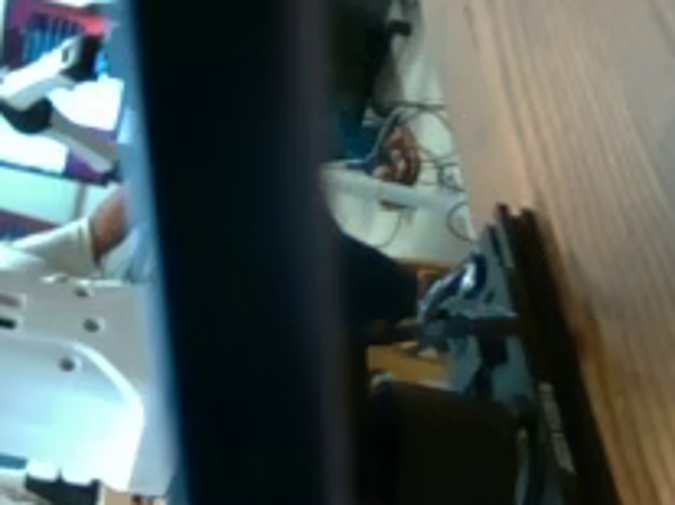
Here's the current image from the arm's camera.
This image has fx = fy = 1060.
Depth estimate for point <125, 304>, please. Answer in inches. About 14.7 inches.
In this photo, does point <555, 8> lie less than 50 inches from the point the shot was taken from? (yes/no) Yes.
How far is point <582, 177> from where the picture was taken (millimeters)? About 490 millimeters.
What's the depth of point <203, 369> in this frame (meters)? About 0.062 meters.
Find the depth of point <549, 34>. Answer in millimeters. About 565 millimeters.
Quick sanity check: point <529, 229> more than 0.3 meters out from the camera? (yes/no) Yes.
